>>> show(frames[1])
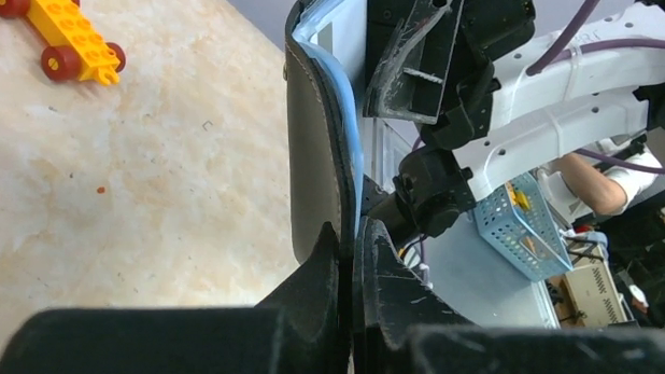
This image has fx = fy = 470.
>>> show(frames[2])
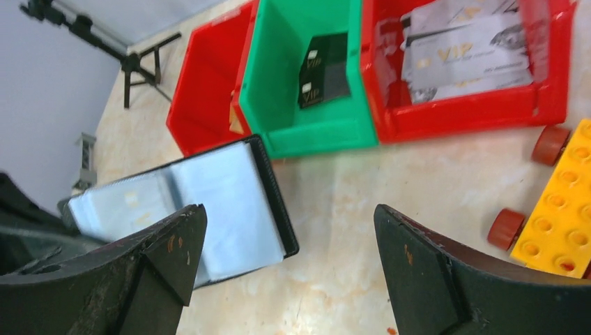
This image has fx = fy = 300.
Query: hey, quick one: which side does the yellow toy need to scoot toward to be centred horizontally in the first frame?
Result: Right
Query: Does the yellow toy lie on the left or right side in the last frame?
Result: Right
